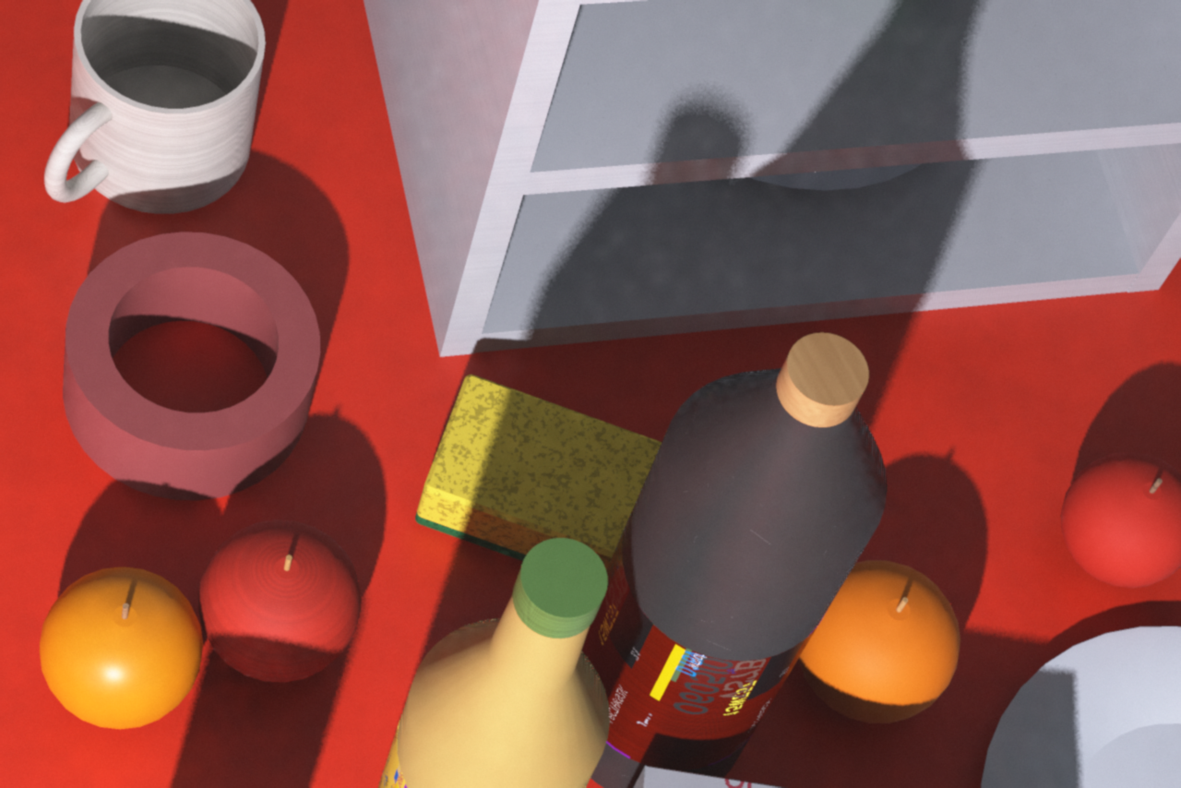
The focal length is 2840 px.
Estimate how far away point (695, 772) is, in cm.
122.6
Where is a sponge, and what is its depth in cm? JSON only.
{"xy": [531, 473], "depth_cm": 128.4}
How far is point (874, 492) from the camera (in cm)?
106.5
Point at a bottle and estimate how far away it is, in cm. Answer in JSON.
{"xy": [733, 558], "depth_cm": 105.3}
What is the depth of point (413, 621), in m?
1.28
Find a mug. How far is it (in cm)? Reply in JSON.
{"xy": [161, 74], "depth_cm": 139.1}
